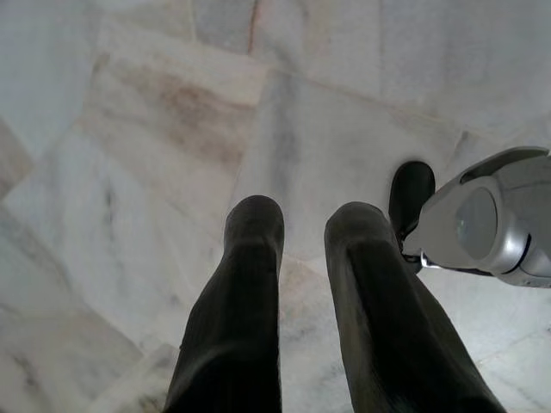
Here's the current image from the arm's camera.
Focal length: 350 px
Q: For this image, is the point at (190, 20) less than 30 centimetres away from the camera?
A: nope
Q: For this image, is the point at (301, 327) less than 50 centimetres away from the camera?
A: nope
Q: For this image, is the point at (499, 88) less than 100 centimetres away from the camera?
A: yep
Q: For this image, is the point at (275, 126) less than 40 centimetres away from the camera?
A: nope
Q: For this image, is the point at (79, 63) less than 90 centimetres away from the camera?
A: yep
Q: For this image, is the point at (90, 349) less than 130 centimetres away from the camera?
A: yep
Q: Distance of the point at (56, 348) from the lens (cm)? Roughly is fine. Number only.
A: 84
